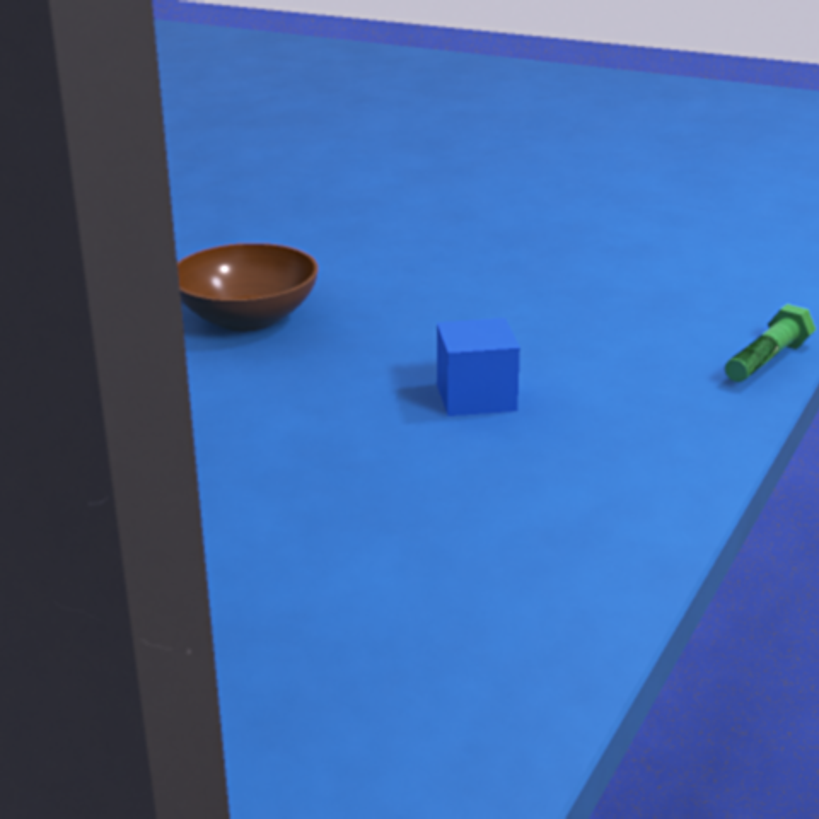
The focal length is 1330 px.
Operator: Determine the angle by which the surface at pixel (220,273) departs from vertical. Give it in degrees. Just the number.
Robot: 38
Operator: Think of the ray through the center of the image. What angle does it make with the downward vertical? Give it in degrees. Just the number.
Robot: 61
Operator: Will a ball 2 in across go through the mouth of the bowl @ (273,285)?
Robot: Yes
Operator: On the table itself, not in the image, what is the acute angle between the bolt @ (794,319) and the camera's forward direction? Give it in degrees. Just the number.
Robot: 38
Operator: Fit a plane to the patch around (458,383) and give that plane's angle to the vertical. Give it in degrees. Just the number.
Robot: 0
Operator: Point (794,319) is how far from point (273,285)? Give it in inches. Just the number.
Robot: 14
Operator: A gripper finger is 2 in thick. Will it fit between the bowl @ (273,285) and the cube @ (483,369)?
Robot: Yes
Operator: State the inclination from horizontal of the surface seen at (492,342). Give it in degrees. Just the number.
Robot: 2
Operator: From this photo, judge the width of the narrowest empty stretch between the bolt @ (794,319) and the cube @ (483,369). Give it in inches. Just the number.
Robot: 5
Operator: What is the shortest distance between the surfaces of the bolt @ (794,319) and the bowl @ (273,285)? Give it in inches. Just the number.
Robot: 11
